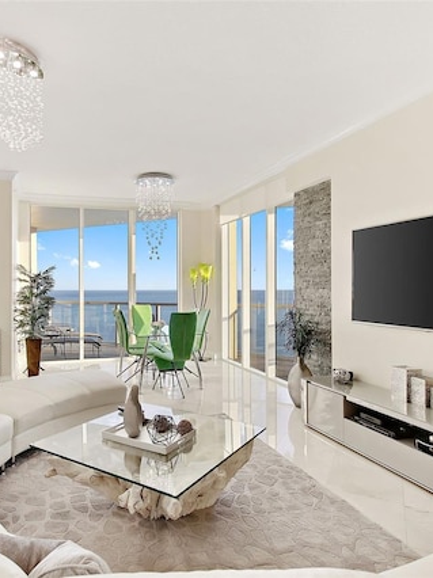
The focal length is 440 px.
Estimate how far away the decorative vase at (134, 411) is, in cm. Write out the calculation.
Edge pixels: (132, 384), (135, 438)
Physical size ~ 33.1 cm
Size in the image = sqrt((135 - 132)**2 + (438 - 384)**2) = 54 px
Depth = focal length * physical size / size in the image = 440 * 33.1 / 54 = 269.7 cm
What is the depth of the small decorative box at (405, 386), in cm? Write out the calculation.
Edge pixels: (406, 365), (406, 403)
Physical size ~ 28.4 cm
Size in the image = 403 - 365 = 38 px
Depth = focal length * physical size / size in the image = 440 * 28.4 / 38 = 328.8 cm
